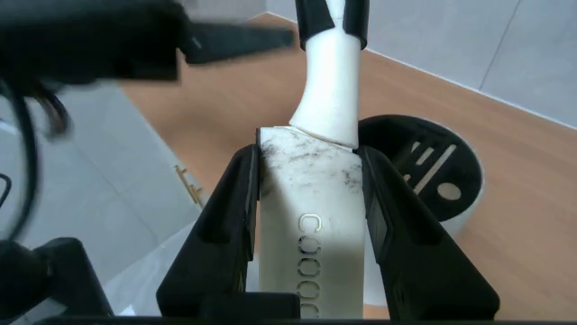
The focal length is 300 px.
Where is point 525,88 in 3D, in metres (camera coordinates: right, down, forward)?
(0.481, -0.144, 0.593)

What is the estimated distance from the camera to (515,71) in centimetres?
59.0

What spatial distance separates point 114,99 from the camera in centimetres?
93.3

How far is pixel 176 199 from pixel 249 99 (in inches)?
29.28

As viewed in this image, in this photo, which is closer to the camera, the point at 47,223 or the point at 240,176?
the point at 240,176

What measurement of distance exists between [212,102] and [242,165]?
674 mm

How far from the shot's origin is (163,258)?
1326mm

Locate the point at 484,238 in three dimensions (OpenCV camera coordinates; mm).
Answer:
(290, 115, 432)

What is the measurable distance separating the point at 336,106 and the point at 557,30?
62.1cm

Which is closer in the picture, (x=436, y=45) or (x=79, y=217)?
(x=436, y=45)

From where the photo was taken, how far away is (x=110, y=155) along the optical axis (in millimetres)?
1017

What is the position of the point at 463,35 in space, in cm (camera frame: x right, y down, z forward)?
(37.6, -26.5, 62.6)

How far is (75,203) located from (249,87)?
768 millimetres

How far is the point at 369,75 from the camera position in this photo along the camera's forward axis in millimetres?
759

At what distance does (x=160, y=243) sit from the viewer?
4.454 ft

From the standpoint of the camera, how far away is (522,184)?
489 mm

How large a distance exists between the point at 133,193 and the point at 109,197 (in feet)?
0.27

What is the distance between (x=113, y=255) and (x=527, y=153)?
55.92 inches

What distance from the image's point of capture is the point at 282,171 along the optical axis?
0.13m

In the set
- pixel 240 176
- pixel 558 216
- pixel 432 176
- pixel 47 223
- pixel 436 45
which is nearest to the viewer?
pixel 240 176

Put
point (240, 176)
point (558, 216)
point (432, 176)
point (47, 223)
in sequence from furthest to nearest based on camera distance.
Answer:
point (47, 223), point (558, 216), point (432, 176), point (240, 176)

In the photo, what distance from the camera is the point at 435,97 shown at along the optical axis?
67.1 cm

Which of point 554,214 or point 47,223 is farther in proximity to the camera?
point 47,223
